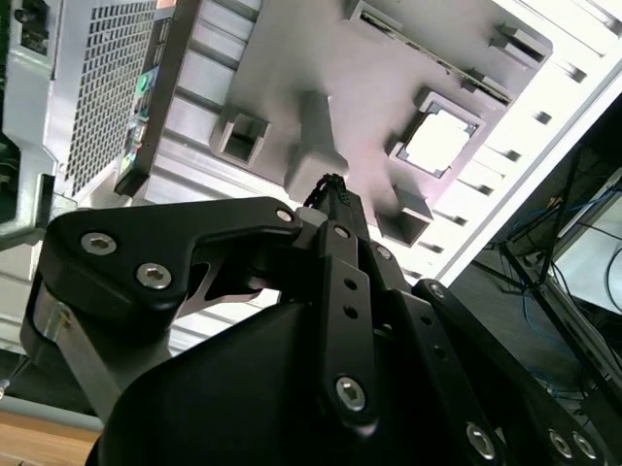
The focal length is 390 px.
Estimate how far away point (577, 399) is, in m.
1.974
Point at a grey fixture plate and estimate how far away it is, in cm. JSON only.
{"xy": [305, 48], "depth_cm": 30.0}
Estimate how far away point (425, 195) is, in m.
0.372
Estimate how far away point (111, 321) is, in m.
0.072
